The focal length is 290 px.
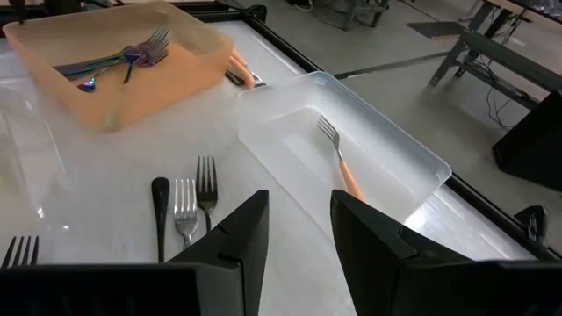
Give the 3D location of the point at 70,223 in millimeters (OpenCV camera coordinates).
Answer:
(-205, 67, 279)

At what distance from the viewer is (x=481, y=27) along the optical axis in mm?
2653

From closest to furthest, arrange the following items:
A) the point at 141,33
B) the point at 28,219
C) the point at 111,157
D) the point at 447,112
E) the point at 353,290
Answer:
the point at 353,290
the point at 28,219
the point at 111,157
the point at 141,33
the point at 447,112

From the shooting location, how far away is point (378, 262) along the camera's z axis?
0.221 feet

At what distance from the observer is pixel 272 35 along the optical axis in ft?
2.158

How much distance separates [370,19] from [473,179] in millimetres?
2486

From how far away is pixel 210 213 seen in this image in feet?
1.055

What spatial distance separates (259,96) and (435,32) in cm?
442.7

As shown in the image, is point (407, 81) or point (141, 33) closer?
point (141, 33)

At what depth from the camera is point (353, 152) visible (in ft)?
1.487

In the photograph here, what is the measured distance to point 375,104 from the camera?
2.338 meters

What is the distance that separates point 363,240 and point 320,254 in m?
0.262

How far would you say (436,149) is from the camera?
2.095 metres

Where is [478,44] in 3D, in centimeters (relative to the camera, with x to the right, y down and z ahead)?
(171.5, -95.9, 244.7)

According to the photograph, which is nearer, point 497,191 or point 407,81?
point 497,191

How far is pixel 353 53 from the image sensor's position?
291.6cm

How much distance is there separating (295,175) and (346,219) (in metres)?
0.306

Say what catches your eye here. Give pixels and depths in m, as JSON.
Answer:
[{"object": "orange-handled fork", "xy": [341, 162], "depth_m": 0.414}]
